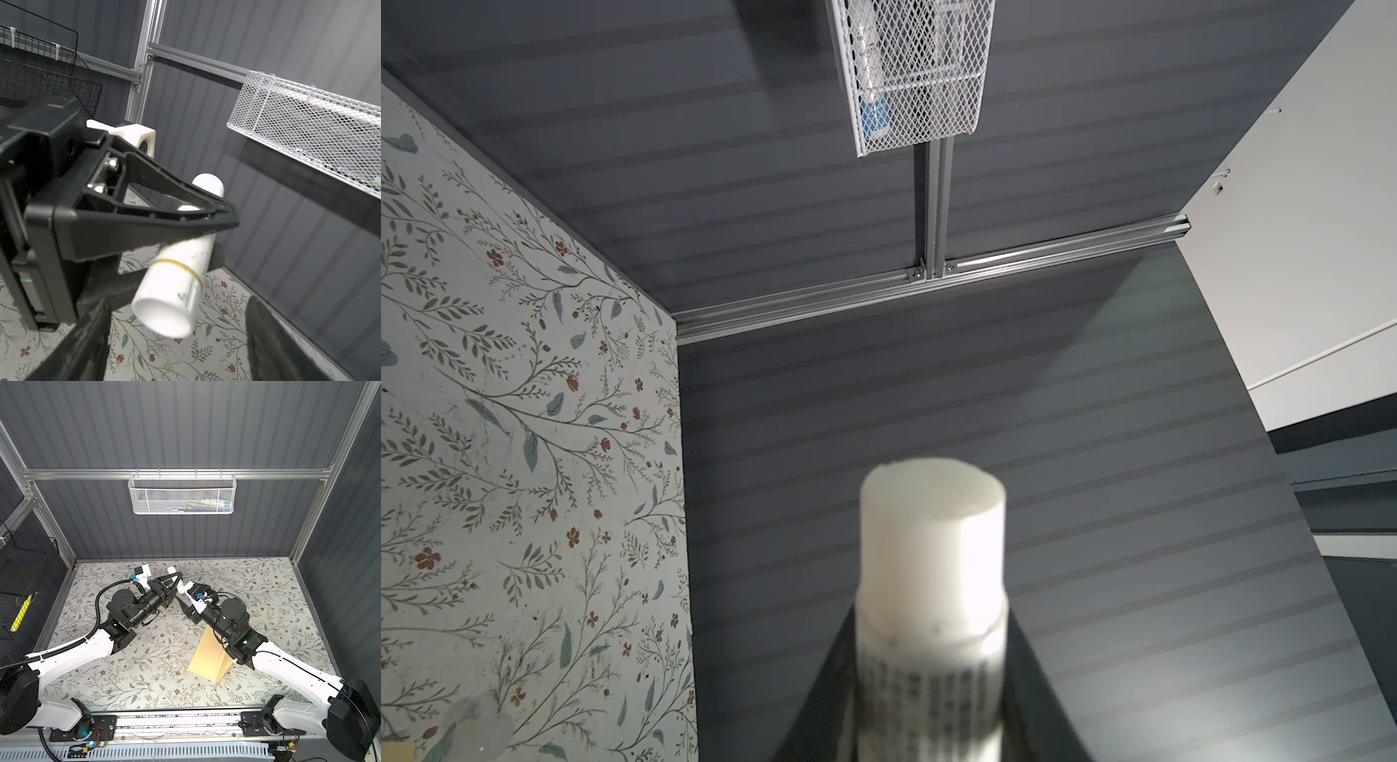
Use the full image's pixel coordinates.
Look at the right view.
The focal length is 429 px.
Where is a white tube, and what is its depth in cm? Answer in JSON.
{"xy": [930, 594], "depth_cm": 6.2}
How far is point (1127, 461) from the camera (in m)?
0.691
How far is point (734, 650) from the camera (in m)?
0.614
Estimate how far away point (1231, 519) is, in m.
0.663
